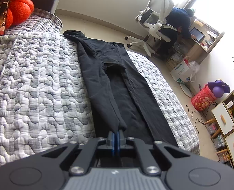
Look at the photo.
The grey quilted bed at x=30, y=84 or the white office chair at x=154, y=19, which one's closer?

the grey quilted bed

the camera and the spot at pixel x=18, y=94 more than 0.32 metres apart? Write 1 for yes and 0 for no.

0

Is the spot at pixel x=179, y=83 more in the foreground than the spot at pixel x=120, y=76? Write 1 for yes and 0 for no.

0

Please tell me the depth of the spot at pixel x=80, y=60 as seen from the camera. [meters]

0.334 metres

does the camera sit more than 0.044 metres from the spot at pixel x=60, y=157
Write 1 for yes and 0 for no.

1

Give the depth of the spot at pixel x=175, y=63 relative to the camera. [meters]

1.944 metres

